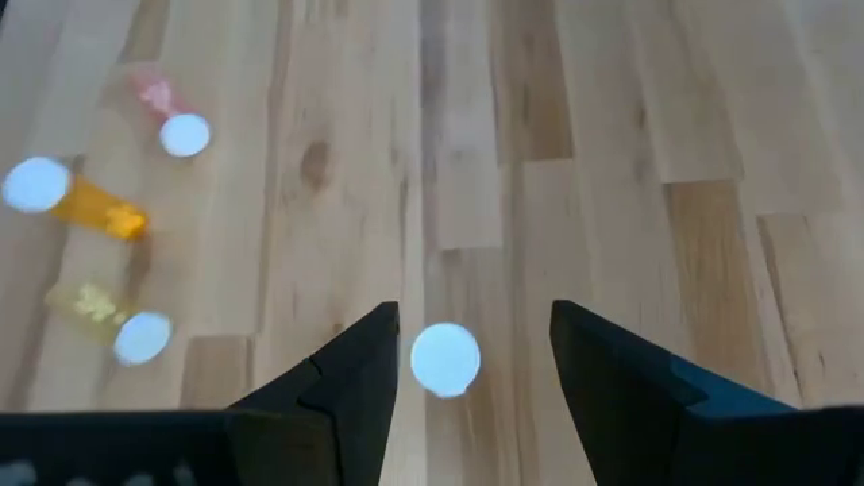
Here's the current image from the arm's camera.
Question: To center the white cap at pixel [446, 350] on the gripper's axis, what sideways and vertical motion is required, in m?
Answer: 0.009 left / 0.040 down

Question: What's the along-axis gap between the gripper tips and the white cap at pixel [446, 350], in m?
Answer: 0.044

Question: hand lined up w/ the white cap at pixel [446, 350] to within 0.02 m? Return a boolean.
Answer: false

